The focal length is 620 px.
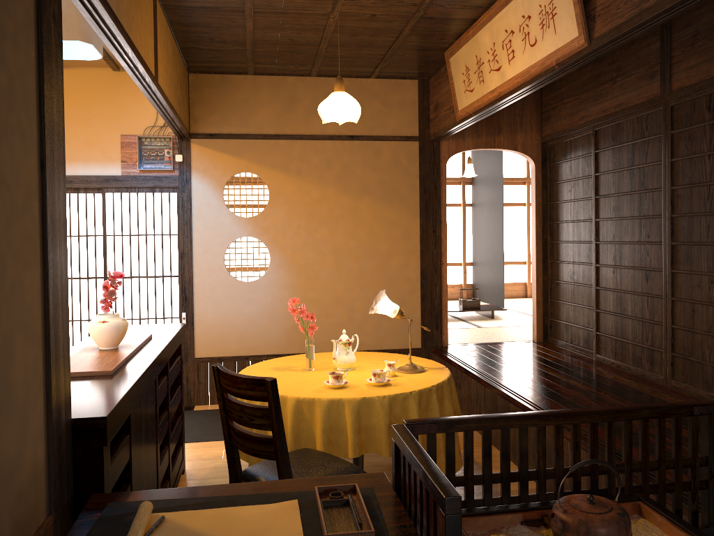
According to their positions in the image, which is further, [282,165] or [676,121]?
[282,165]

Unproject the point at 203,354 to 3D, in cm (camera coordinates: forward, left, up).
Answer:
(568, 141, -96)

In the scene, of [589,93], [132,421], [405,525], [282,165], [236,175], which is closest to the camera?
[405,525]

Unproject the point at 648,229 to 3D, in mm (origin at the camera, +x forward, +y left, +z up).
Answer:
(4564, -2149, 154)

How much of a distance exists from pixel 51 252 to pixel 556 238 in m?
5.13

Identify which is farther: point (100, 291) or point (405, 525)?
point (100, 291)

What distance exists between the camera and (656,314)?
4484 millimetres

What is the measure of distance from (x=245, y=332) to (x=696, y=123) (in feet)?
13.1

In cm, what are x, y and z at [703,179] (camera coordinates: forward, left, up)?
(399, -224, 46)

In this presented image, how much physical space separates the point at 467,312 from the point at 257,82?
4.62 m

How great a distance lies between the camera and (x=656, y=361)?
14.7 ft

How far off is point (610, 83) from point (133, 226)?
539cm

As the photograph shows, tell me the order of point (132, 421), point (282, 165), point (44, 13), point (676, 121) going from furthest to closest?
point (282, 165), point (676, 121), point (132, 421), point (44, 13)

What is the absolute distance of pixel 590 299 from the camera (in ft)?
17.9

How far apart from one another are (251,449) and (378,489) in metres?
0.97

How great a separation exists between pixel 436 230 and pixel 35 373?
4.67 meters

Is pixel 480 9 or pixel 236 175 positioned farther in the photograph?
pixel 236 175

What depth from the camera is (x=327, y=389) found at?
133 inches

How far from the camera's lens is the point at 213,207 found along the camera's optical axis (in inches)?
223

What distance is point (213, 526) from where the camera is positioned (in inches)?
62.9

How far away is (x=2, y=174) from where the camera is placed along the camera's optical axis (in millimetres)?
1465

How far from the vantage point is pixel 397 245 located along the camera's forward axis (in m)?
5.96

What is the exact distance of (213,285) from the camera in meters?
5.69
